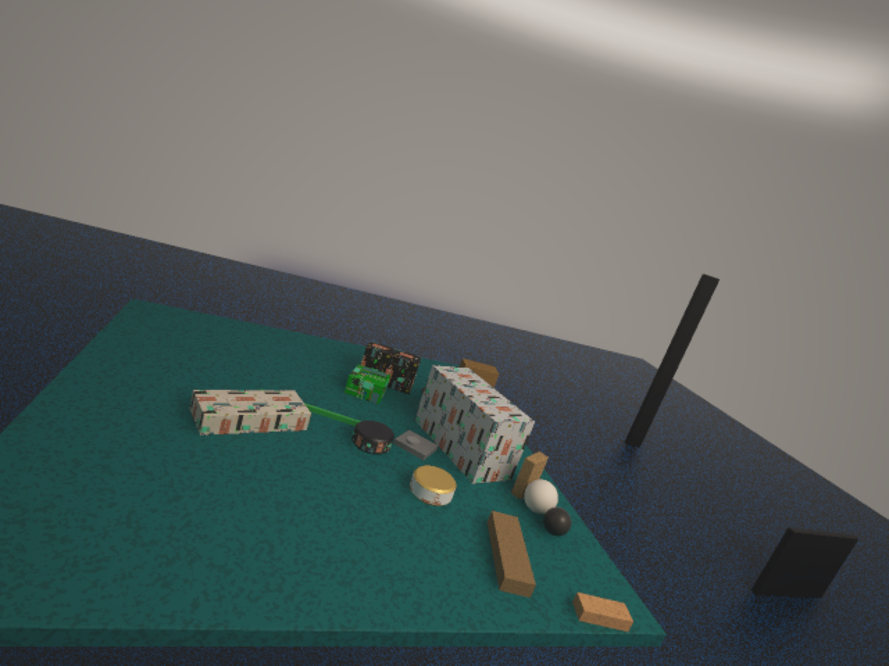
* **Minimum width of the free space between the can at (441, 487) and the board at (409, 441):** 7.0 centimeters
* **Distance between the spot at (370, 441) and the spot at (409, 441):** 10.4 centimeters
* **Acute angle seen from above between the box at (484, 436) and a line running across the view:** 57 deg
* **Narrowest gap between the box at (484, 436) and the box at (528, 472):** 2.8 centimeters
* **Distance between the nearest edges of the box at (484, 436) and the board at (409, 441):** 1.5 centimeters
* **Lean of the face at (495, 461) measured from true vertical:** 0 deg
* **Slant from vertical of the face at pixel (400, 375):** 0 deg
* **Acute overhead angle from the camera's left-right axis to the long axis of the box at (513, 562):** 88 deg
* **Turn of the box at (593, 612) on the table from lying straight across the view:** 3 deg
